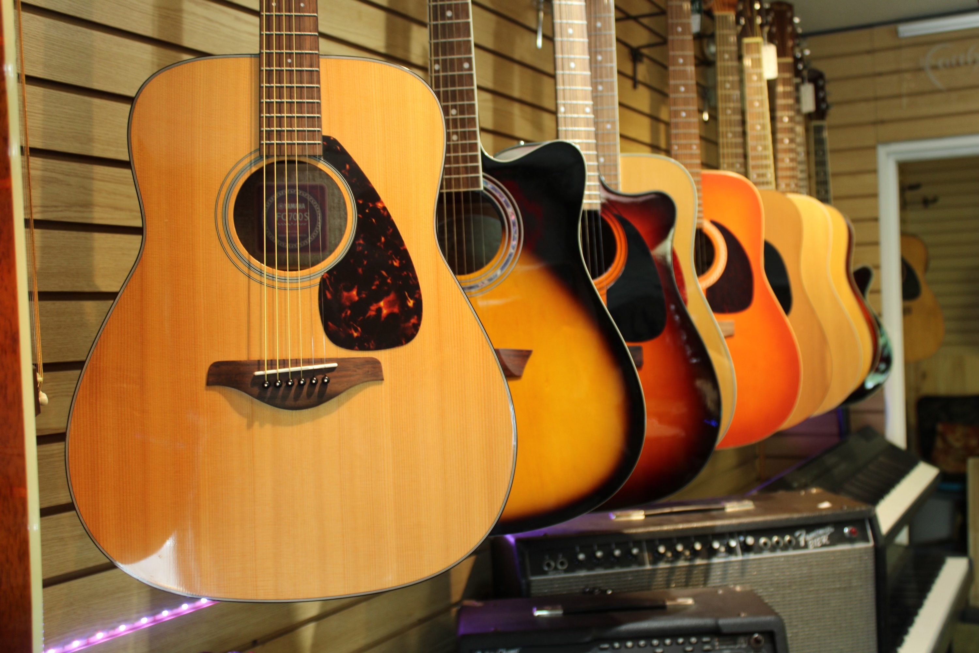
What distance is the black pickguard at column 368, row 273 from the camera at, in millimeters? about 1025 millimeters
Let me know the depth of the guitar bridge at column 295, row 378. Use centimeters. about 98.8 centimeters
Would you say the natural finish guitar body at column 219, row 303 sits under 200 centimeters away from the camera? yes
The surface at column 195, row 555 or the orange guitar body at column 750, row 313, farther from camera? the orange guitar body at column 750, row 313
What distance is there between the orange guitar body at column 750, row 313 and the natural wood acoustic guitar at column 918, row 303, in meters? about 1.748 meters
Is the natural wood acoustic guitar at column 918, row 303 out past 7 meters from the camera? no
